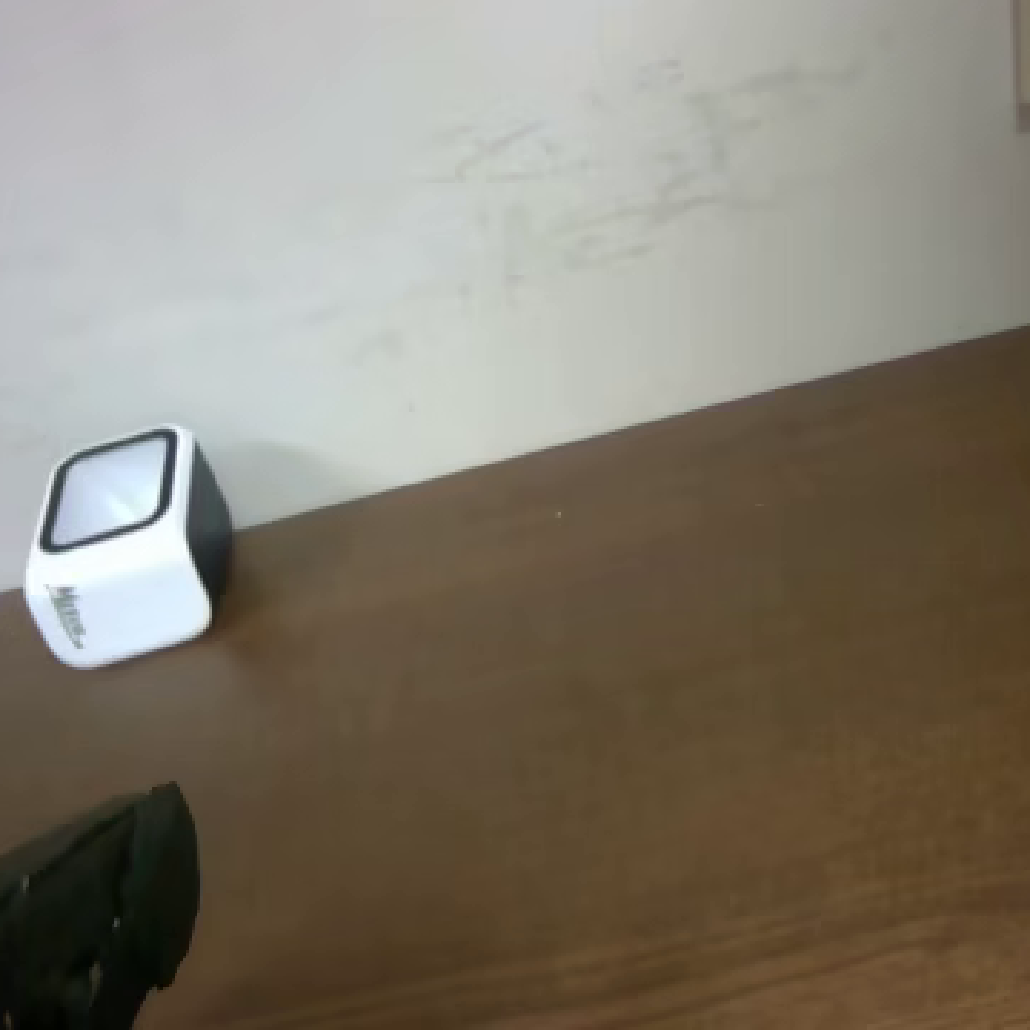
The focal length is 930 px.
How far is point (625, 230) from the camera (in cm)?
57.9
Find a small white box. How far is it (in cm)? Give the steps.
Position in the image: (133, 539)
Opposite edges: (28, 576), (228, 517)
Span in pixels = √((228 − 28)² + (576 − 517)²) = 209 px
Real span ≈ 11.5 cm
Depth = focal length × real span ÷ span in pixels = 930 × 11.5 ÷ 209 = 51.2 cm
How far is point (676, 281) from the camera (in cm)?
59.7
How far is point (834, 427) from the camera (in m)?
0.570
